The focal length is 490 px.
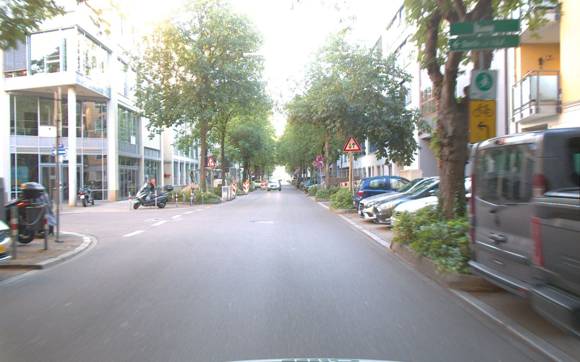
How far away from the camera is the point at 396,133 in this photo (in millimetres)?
24405

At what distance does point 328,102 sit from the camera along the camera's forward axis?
20.2m

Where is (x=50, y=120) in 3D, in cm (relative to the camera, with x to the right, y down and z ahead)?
(-1678, -379, 3353)

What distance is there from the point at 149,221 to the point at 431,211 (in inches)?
417

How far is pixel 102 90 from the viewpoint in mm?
31000

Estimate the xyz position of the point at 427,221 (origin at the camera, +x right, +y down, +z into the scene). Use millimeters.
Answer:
(2689, 837, 9839)

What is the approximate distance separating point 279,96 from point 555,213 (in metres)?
30.8

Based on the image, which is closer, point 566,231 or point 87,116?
point 566,231

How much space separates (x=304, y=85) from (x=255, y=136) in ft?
82.8

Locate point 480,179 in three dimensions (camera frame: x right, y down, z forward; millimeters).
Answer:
(2374, 21, 6249)

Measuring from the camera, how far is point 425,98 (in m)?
31.7

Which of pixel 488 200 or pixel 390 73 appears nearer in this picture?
pixel 488 200

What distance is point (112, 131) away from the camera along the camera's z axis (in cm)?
3263

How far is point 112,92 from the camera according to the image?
3269 cm

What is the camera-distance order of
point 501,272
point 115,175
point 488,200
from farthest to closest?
1. point 115,175
2. point 488,200
3. point 501,272

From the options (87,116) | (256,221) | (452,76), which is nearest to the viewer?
(452,76)

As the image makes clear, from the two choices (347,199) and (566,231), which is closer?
(566,231)

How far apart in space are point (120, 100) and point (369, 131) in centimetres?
2023

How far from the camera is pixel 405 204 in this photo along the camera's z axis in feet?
40.0

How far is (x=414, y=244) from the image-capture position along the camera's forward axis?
893 centimetres

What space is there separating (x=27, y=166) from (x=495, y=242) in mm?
37564

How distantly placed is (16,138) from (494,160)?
100ft

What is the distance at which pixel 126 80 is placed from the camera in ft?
118
